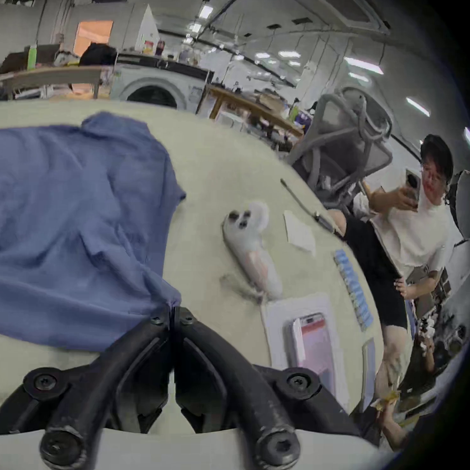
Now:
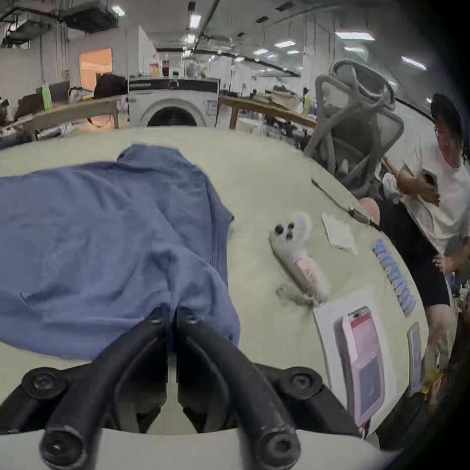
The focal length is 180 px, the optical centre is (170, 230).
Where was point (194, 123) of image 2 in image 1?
[175, 106]
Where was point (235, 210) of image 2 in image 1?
[190, 190]
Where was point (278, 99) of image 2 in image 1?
[265, 100]
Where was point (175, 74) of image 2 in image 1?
[170, 56]
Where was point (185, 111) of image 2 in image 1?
[168, 92]
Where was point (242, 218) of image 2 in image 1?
[196, 200]
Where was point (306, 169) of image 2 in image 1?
[277, 169]
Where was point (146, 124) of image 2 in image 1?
[125, 99]
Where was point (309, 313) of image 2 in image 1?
[255, 309]
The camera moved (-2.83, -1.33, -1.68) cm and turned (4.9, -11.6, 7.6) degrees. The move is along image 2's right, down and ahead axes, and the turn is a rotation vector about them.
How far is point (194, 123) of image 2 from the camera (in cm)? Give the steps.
In image 1: (175, 106)
Lens distortion: too large to triangulate
Depth ≈ 108.1 cm
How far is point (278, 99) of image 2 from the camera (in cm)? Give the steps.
In image 1: (265, 100)
Lens distortion: too large to triangulate
Depth ≈ 90.1 cm
